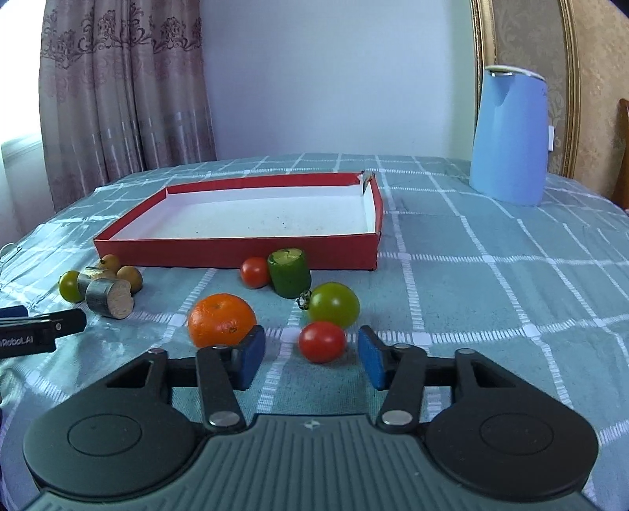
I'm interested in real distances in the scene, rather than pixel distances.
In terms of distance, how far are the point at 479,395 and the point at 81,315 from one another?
251mm

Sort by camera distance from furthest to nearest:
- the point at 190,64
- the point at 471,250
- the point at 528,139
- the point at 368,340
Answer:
the point at 190,64 > the point at 528,139 > the point at 471,250 > the point at 368,340

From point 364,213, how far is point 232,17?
1324 millimetres

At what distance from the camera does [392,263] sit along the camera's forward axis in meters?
0.262

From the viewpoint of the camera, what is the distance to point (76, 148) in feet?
2.523

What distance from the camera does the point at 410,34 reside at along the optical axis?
80.7 centimetres

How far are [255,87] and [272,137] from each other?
0.256m

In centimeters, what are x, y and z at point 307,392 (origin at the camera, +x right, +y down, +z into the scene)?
(-0.2, 7.0, 14.8)

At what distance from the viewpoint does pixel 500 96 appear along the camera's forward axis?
13.24 inches

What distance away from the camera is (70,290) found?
0.717ft

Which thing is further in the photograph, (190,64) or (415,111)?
(190,64)

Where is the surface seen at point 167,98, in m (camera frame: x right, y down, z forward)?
(-0.659, -0.750, 1.083)

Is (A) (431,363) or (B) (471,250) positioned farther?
(B) (471,250)

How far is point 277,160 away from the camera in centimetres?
66.2

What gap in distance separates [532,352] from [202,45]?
1.639 meters

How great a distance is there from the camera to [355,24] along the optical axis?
0.861m

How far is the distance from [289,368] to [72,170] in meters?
1.130

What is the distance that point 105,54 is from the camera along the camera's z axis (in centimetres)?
65.4

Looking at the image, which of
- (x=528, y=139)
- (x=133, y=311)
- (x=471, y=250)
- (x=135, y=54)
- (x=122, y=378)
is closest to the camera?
(x=122, y=378)

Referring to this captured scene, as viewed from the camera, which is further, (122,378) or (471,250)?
(471,250)

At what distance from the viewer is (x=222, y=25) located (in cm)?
101.7

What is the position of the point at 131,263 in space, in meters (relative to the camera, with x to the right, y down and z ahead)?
(-0.195, 0.001, 0.278)

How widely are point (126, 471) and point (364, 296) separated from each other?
0.669 ft
